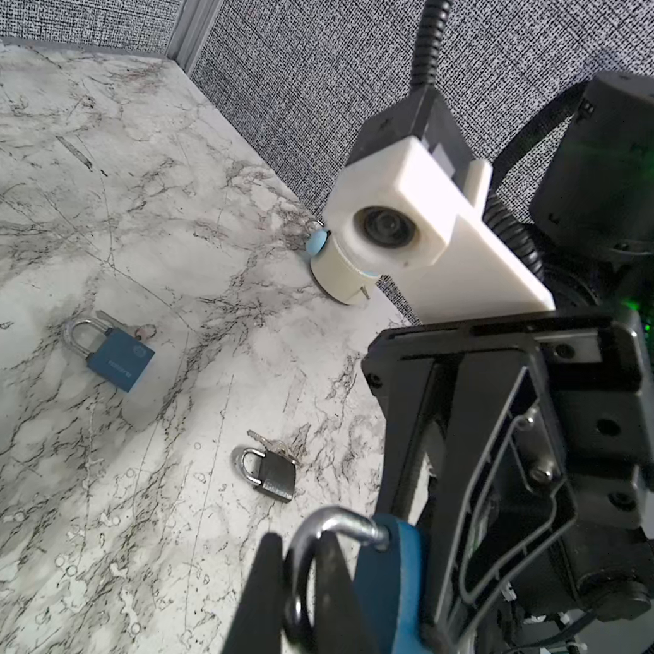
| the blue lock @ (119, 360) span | 6.4cm. |
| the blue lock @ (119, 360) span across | 3.8cm. |
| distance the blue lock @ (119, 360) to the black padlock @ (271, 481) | 14.3cm. |
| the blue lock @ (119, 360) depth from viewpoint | 30.9cm. |
